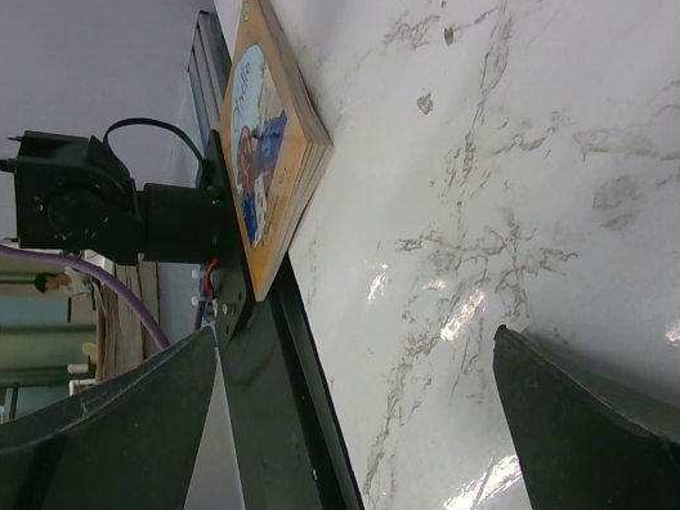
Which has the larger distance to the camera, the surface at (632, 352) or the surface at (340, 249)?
The surface at (340, 249).
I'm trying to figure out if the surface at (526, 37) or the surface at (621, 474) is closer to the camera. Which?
The surface at (621, 474).
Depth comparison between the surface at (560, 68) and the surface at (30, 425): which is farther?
The surface at (560, 68).
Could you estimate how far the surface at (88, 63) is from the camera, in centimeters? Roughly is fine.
62cm.
